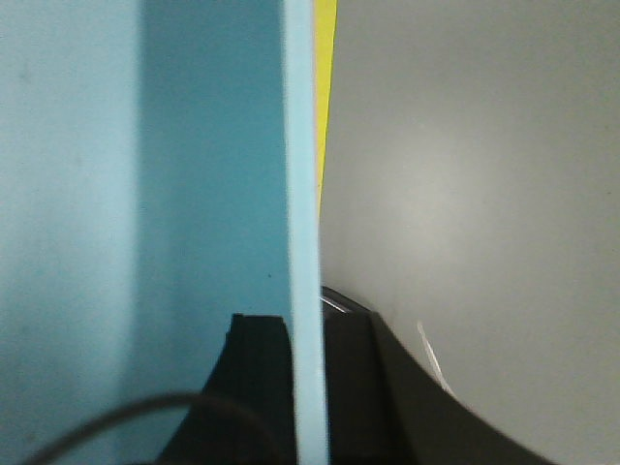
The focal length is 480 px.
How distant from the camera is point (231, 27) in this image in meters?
0.205

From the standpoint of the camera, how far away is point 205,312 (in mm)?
191

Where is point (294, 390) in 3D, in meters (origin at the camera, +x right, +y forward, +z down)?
(-0.003, 0.088, 0.032)

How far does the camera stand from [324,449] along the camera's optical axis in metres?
0.078

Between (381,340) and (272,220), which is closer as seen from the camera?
(381,340)

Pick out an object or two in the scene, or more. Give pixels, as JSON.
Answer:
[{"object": "yellow strip", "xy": [326, 58]}]

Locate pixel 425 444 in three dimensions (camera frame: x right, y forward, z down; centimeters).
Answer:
(1.7, 6.8, 3.2)

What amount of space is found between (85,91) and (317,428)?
0.561 ft

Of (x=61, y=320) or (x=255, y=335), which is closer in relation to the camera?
(x=255, y=335)

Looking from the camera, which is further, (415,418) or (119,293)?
(119,293)

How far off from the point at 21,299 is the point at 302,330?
14.3 centimetres

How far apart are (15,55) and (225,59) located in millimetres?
82

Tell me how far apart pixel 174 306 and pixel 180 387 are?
0.112 ft

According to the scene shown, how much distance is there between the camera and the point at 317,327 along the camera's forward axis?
93 mm

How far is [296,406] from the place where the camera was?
85 millimetres

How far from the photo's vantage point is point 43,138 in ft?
0.617

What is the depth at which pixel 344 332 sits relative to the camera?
105 mm

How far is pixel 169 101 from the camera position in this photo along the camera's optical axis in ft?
0.674
